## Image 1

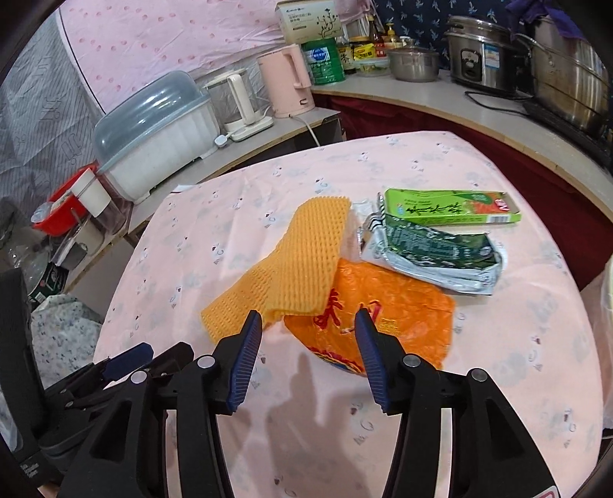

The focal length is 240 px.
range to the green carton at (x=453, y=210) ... 211mm.
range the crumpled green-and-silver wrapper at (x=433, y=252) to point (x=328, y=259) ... 93mm.
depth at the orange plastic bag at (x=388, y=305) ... 168mm.
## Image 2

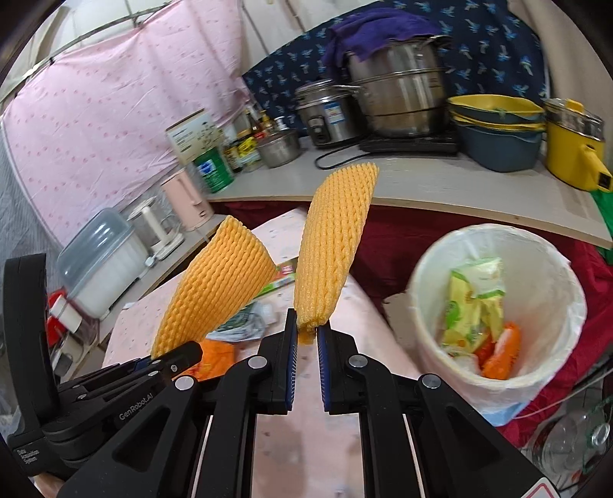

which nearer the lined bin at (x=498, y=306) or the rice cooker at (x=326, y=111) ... The lined bin.
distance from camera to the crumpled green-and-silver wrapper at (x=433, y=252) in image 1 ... 186mm.
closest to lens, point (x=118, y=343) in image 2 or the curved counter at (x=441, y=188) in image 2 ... The curved counter at (x=441, y=188) in image 2.
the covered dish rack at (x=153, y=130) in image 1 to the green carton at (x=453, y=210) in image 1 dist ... 681mm.
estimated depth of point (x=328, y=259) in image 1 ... 182mm.
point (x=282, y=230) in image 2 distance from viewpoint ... 519mm.
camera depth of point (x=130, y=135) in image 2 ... 725mm.
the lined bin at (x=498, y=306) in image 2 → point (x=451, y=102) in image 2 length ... 409mm.
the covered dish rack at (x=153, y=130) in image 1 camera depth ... 467mm.
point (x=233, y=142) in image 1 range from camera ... 646mm.
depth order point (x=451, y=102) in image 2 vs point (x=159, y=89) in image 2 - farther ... Point (x=159, y=89) in image 2.
